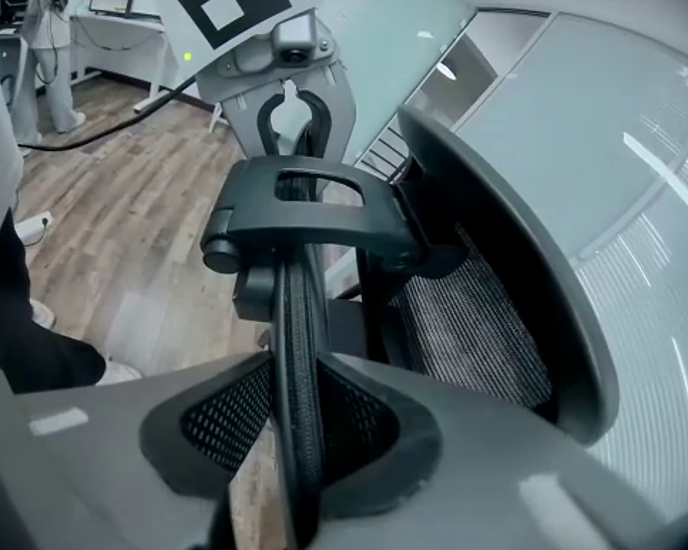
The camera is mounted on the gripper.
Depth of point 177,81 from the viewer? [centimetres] Approx. 132.4 centimetres.
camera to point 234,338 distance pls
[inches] Approx. 40.7 inches.
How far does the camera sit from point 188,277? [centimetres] Approx. 99.2 centimetres.
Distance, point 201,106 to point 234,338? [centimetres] Approx. 259.2 centimetres.
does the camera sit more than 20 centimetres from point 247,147 No.
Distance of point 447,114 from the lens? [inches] Approx. 94.8 inches.
